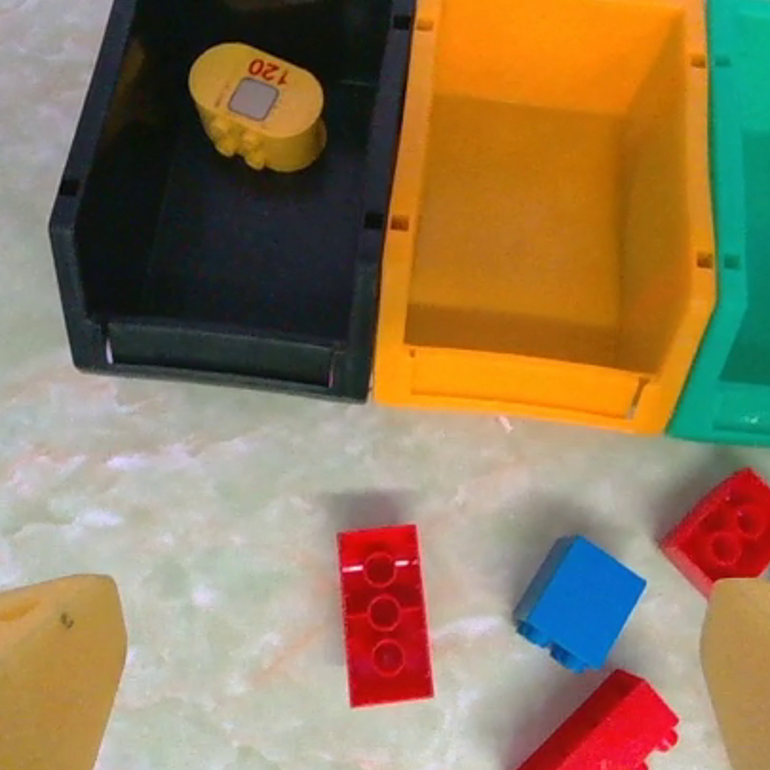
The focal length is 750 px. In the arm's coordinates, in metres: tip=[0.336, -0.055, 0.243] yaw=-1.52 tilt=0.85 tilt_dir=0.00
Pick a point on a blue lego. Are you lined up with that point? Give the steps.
Blue lego: pixel (578, 597)
Where the gripper would land, going straight down: (379, 588)
Gap right in the picture ≈ 0.075 m
Gap up in the picture ≈ -0.002 m
Picture right, in the arm's axes = (cos(yaw), sin(yaw)) = (cos(-1.52), sin(-1.52)) = (0.051, -0.999)
Picture up, in the arm's axes = (-sin(yaw), cos(yaw)) = (0.999, 0.051)
Move = gap right × picture right + gap up × picture up = 0.075 × (0.051, -0.999) + (-0.002) × (0.999, 0.051) = (0.002, -0.075) m
Goal = tip + move = (0.336, -0.055) + (0.002, -0.075) = (0.338, -0.130) m
Length of the move = √(0.002² + (-0.075)²) = 0.075 m
Lined up (within 0.02 m)? 0.075 ≥ 0.02, so no
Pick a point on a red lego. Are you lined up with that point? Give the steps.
Red lego: pixel (381, 615)
Where the gripper would land, going straight down: (379, 588)
Gap right in the picture ≈ 0.001 m
Gap up in the picture ≈ -0.009 m
Picture right, in the arm's axes = (cos(yaw), sin(yaw)) = (cos(-1.52), sin(-1.52)) = (0.051, -0.999)
Picture up, in the arm's axes = (-sin(yaw), cos(yaw)) = (0.999, 0.051)
Move = gap right × picture right + gap up × picture up = 0.001 × (0.051, -0.999) + (-0.009) × (0.999, 0.051) = (-0.009, -0.001) m
Goal = tip + move = (0.336, -0.055) + (-0.009, -0.001) = (0.327, -0.056) m
Length of the move = √((-0.009)² + (-0.001)²) = 0.009 m
Lined up (within 0.02 m)? 0.009 < 0.02, so yes
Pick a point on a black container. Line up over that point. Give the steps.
Black container: pixel (99, 164)
Where the gripper would land, going straight down: (379, 588)
Gap right in the picture ≈ -0.112 m
Gap up in the picture ≈ 0.150 m
Picture right, in the arm's axes = (cos(yaw), sin(yaw)) = (cos(-1.52), sin(-1.52)) = (0.051, -0.999)
Picture up, in the arm's axes = (-sin(yaw), cos(yaw)) = (0.999, 0.051)
Move = gap right × picture right + gap up × picture up = -0.112 × (0.051, -0.999) + 0.150 × (0.999, 0.051) = (0.144, 0.120) m
Goal = tip + move = (0.336, -0.055) + (0.144, 0.120) = (0.480, 0.065) m
Length of the move = √(0.144² + 0.120²) = 0.187 m
Lined up already (within 0.02 m)? 0.187 ≥ 0.02, so no
